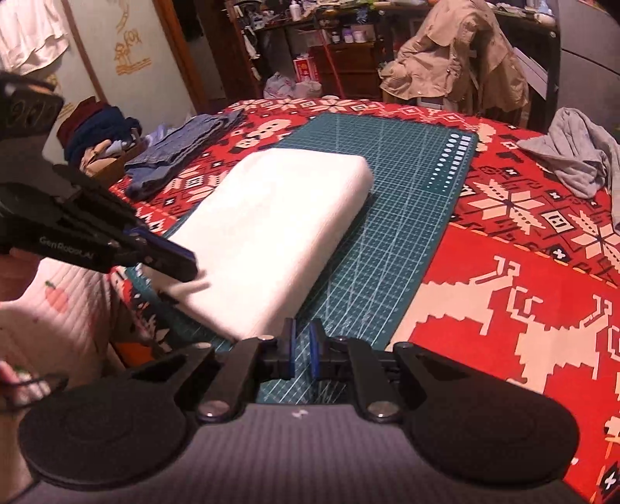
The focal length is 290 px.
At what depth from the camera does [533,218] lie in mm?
228

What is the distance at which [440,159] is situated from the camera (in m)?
0.329

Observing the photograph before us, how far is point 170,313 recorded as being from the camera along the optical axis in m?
0.257

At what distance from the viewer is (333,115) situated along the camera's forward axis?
0.501m

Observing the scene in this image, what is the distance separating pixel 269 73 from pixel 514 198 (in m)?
2.461

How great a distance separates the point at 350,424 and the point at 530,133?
0.548 metres

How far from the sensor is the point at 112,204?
7.33 inches

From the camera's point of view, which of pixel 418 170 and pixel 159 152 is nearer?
pixel 418 170

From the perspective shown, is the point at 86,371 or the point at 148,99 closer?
the point at 86,371

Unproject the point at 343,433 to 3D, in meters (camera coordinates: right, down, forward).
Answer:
(0.009, 0.035, 0.049)

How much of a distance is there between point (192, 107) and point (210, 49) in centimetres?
135.8

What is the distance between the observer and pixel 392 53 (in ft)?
4.228

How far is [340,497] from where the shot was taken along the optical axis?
33 mm

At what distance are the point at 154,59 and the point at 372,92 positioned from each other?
4.939 ft

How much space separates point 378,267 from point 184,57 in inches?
83.05

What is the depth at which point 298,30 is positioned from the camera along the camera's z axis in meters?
1.619

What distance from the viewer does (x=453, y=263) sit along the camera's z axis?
22.1 cm

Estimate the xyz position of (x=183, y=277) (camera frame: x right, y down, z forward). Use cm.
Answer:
(-8.6, 1.7, 20.3)

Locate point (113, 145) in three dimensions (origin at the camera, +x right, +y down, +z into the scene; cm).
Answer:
(-97.7, -57.9, 120.8)

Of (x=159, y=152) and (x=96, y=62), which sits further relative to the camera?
(x=96, y=62)

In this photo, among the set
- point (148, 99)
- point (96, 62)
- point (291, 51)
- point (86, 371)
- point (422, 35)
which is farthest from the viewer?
point (291, 51)

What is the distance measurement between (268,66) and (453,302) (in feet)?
8.391

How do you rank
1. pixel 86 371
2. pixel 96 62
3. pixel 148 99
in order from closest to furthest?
pixel 86 371 → pixel 96 62 → pixel 148 99
